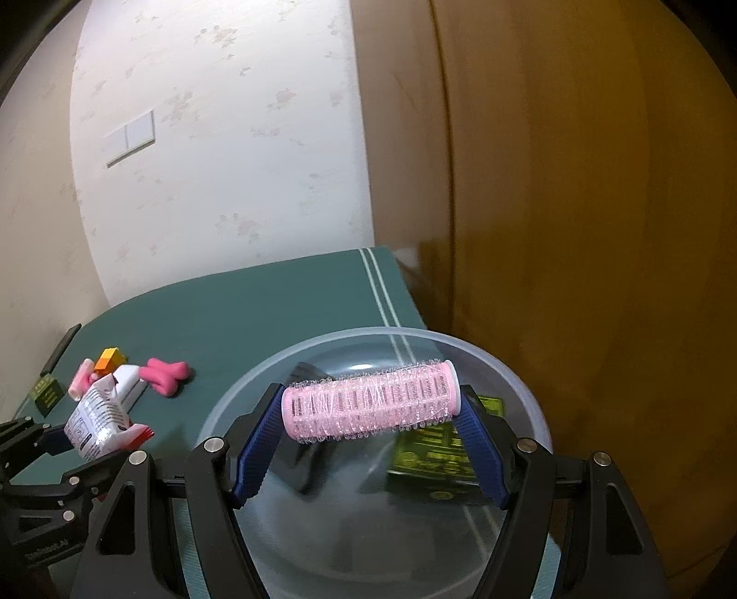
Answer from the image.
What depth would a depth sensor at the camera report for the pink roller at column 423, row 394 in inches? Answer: The camera sees the pink roller at column 423, row 394 at a depth of 3.9 in.
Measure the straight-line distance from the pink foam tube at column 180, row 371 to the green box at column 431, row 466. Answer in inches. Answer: Taking depth into account, the pink foam tube at column 180, row 371 and the green box at column 431, row 466 are 10.2 in apart.
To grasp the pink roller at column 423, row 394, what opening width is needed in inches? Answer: The width across the pink roller at column 423, row 394 works out to 0.9 in.
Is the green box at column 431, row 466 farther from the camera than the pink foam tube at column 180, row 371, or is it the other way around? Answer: Given the green box at column 431, row 466 and the pink foam tube at column 180, row 371, the farther one from the lens is the pink foam tube.
